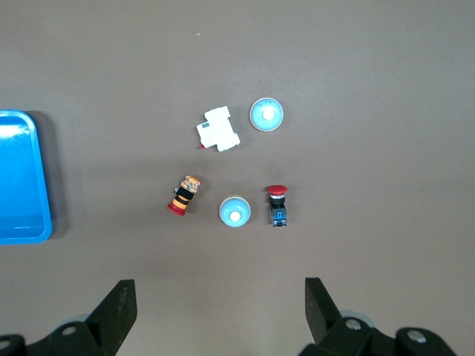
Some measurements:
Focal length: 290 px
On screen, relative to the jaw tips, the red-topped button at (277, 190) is higher.
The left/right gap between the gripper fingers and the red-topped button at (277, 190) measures 4 inches to the right.
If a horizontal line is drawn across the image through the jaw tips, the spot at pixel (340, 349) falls below it.
